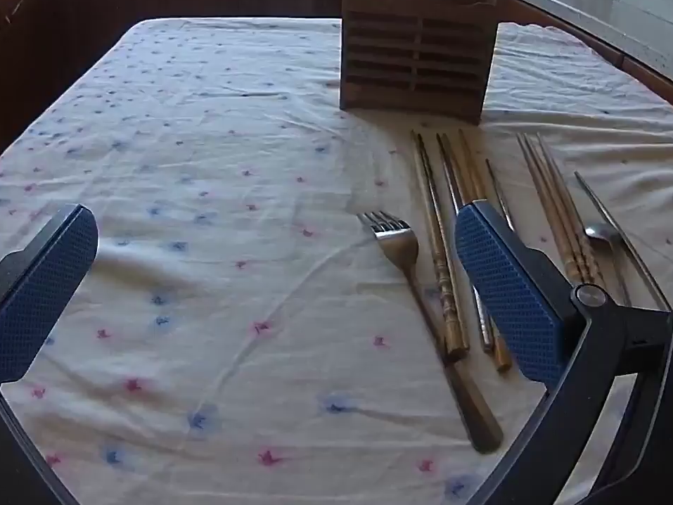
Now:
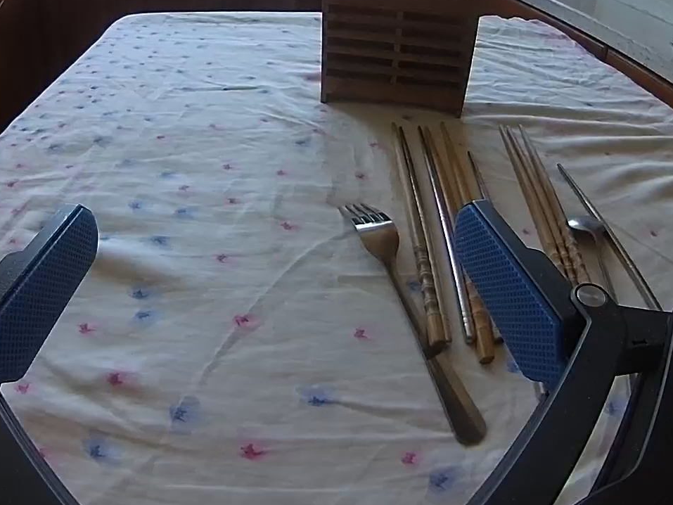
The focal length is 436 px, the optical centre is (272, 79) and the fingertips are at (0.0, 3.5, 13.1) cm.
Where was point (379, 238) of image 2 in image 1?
[398, 245]
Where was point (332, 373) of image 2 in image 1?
[349, 380]
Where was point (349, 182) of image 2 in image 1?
[368, 189]
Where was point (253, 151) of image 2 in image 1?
[272, 157]
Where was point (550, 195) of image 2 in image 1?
[568, 203]
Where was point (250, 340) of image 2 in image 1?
[268, 347]
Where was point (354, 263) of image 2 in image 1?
[373, 270]
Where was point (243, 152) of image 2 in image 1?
[262, 158]
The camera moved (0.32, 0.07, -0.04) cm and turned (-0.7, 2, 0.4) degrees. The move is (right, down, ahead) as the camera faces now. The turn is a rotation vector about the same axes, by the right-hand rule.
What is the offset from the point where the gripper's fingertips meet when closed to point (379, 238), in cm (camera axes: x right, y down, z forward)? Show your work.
Same point in image 1: (398, 245)
Lens distortion: too large to triangulate
Depth ≈ 22.5 cm
Right of the camera ≈ 5.9 cm
Down from the camera ≈ 8.8 cm
Offset = (right, down, depth) - fingertips = (5.9, 8.8, 22.5) - (0.0, 3.5, 13.1) = (5.9, 5.3, 9.4) cm
Between the fingers? no
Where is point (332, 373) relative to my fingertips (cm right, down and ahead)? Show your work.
Same point in image 1: (349, 380)
Lens distortion: too large to triangulate
Depth ≈ 15.8 cm
Right of the camera ≈ 2.6 cm
Down from the camera ≈ 12.8 cm
Offset = (right, down, depth) - fingertips = (2.6, 12.8, 15.8) - (0.0, 3.5, 13.1) = (2.6, 9.3, 2.7) cm
Between the fingers? no
